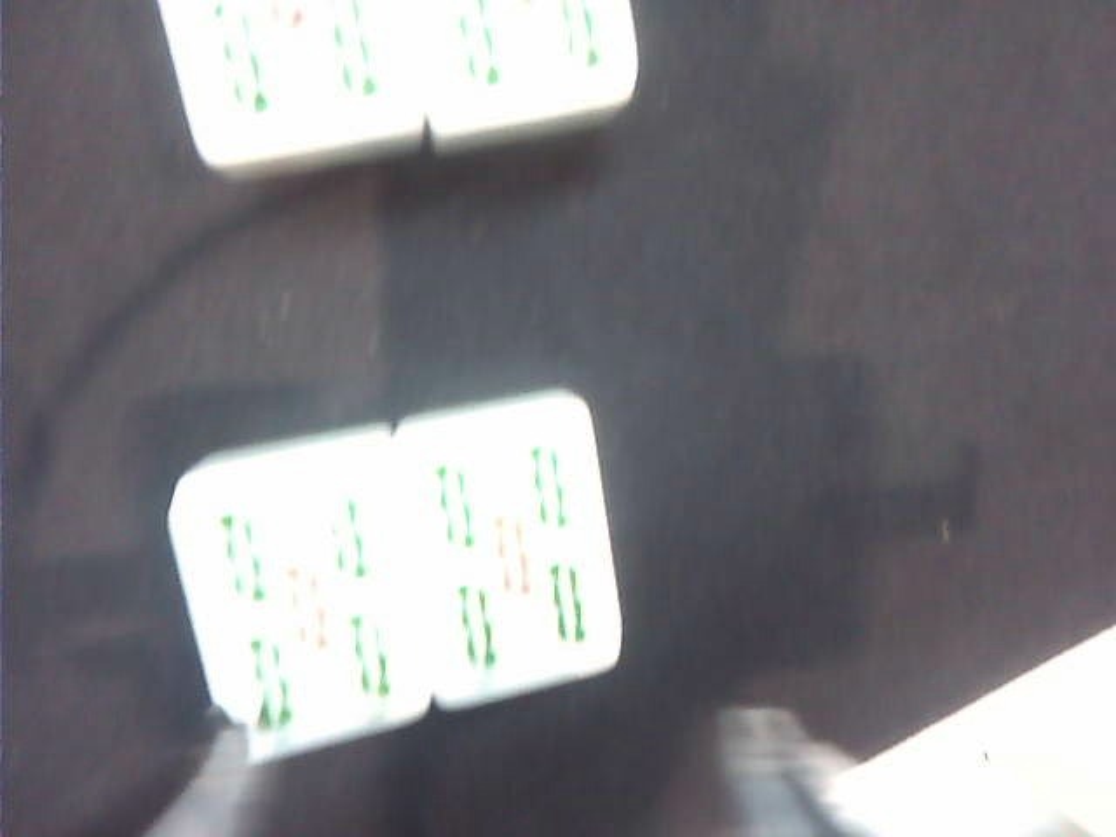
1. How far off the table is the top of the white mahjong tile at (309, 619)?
2.2 cm
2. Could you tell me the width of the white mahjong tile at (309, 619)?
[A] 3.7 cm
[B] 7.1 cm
[A]
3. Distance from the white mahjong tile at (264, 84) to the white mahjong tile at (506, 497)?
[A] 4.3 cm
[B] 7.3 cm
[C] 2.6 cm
[B]
